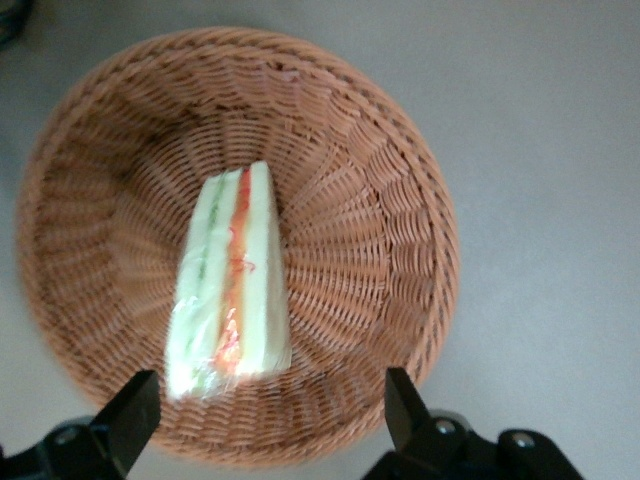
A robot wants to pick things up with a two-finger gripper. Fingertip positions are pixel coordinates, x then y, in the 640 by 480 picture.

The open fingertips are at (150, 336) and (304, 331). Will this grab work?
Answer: Yes

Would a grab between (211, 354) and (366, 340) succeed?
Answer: No

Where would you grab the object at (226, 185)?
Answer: [[158, 337], [297, 312]]

